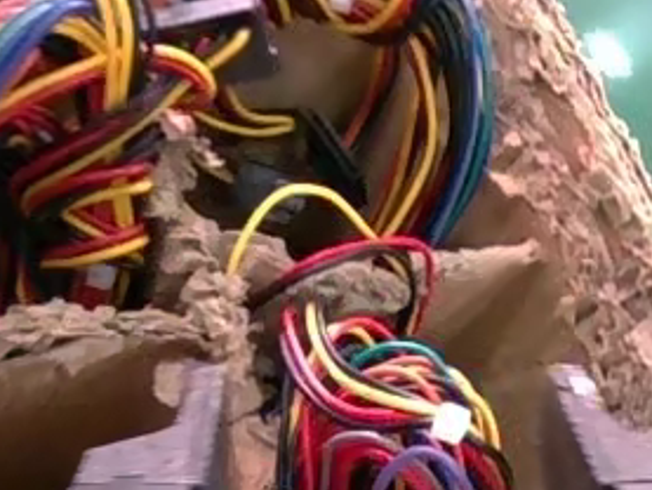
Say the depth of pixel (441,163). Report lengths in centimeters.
23.0 cm
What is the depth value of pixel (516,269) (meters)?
0.243 m
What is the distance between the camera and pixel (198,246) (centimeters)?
20.3 cm
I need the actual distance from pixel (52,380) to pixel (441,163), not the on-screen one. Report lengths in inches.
3.9 in
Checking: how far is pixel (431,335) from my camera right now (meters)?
0.238 m
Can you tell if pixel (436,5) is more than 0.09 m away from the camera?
yes
